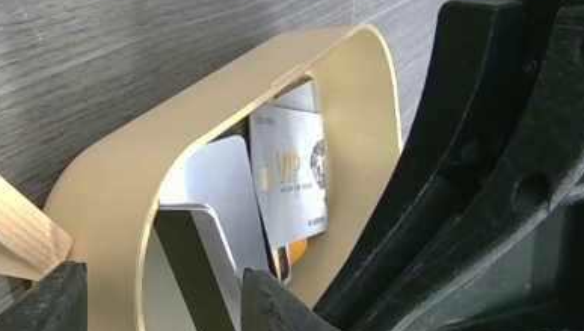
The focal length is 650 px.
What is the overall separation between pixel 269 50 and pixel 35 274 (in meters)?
0.130

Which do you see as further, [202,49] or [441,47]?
[202,49]

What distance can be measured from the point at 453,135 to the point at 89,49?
10.4 cm

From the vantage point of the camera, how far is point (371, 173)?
31.1 cm

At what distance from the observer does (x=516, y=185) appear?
0.526 ft

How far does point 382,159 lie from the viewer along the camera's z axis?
1.013ft

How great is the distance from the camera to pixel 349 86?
0.297 m

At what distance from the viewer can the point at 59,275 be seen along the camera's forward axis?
4.86 inches

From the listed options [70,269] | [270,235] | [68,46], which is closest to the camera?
[70,269]

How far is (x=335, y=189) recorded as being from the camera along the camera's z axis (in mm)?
315

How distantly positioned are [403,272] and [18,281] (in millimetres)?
100

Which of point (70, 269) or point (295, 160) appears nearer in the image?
point (70, 269)

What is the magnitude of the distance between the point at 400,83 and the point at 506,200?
295 mm

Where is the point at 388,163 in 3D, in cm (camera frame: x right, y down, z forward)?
(4.2, 0.0, 30.8)

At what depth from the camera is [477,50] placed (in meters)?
0.178

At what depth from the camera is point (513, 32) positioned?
7.07 inches

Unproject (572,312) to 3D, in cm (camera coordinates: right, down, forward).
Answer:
(6.9, 3.7, 17.6)

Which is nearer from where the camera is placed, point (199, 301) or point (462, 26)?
point (199, 301)

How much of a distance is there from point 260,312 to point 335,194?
205 mm

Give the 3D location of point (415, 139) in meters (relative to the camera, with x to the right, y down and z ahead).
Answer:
(0.033, -0.007, 0.189)

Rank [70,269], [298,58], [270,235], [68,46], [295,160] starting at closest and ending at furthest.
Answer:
[70,269] → [68,46] → [298,58] → [270,235] → [295,160]

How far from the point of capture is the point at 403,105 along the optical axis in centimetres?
45.5

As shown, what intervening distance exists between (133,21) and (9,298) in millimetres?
95
